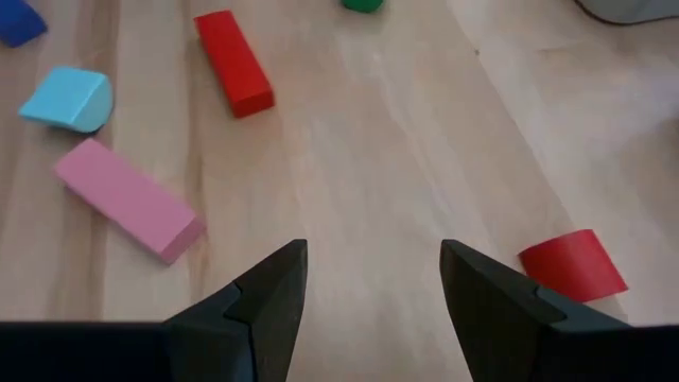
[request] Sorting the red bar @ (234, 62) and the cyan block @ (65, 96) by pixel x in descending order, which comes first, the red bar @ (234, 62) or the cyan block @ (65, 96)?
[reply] The red bar
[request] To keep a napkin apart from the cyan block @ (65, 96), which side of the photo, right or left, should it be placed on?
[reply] Right
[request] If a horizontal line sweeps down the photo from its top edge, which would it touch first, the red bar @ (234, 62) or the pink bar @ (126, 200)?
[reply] The red bar
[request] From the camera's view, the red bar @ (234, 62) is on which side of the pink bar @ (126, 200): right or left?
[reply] Right
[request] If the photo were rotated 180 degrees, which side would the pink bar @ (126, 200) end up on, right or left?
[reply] Right
